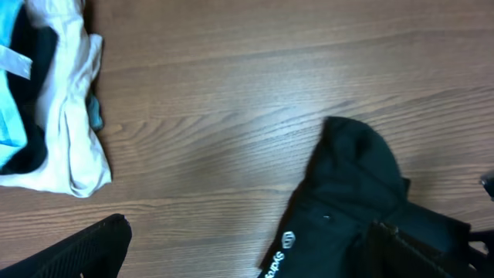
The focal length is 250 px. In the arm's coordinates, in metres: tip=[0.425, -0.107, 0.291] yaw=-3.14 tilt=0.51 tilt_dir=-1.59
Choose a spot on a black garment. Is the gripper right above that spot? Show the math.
Black garment: at (33, 42)
Spot straight below the gripper: (244, 170)
Error right in the image ≈ -0.273 m
Error up in the image ≈ 0.167 m
Image right, in the arm's axes = (cos(yaw), sin(yaw)) = (cos(-3.14), sin(-3.14)) = (-1.000, -0.002)
Image up, in the arm's axes = (-sin(yaw), cos(yaw)) = (0.002, -1.000)
Move = error right × image right + error up × image up = -0.273 × (-1.000, -0.002) + 0.167 × (0.002, -1.000) = (0.273, -0.166) m
New position = tip + move = (0.425, -0.107) + (0.273, -0.166) = (0.698, -0.273) m
Length of the move = √(0.273² + (-0.166)²) = 0.320 m
Lined up (within 0.02 m)? 0.320 ≥ 0.02, so no
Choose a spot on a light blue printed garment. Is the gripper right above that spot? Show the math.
Light blue printed garment: at (12, 132)
Spot straight below the gripper: (244, 170)
Error right in the image ≈ -0.269 m
Error up in the image ≈ 0.049 m
Image right, in the arm's axes = (cos(yaw), sin(yaw)) = (cos(-3.14), sin(-3.14)) = (-1.000, -0.002)
Image up, in the arm's axes = (-sin(yaw), cos(yaw)) = (0.002, -1.000)
Move = error right × image right + error up × image up = -0.269 × (-1.000, -0.002) + 0.049 × (0.002, -1.000) = (0.269, -0.048) m
New position = tip + move = (0.425, -0.107) + (0.269, -0.048) = (0.694, -0.155) m
Length of the move = √(0.269² + (-0.048)²) = 0.273 m
Lined up (within 0.02 m)? 0.273 ≥ 0.02, so no
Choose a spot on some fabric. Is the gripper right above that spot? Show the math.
Fabric: at (72, 173)
Spot straight below the gripper: (244, 170)
Error right in the image ≈ -0.249 m
Error up in the image ≈ -0.005 m
Image right, in the arm's axes = (cos(yaw), sin(yaw)) = (cos(-3.14), sin(-3.14)) = (-1.000, -0.002)
Image up, in the arm's axes = (-sin(yaw), cos(yaw)) = (0.002, -1.000)
Move = error right × image right + error up × image up = -0.249 × (-1.000, -0.002) + (-0.005) × (0.002, -1.000) = (0.249, 0.005) m
New position = tip + move = (0.425, -0.107) + (0.249, 0.005) = (0.674, -0.102) m
Length of the move = √(0.249² + 0.005²) = 0.249 m
Lined up (within 0.02 m)? 0.249 ≥ 0.02, so no
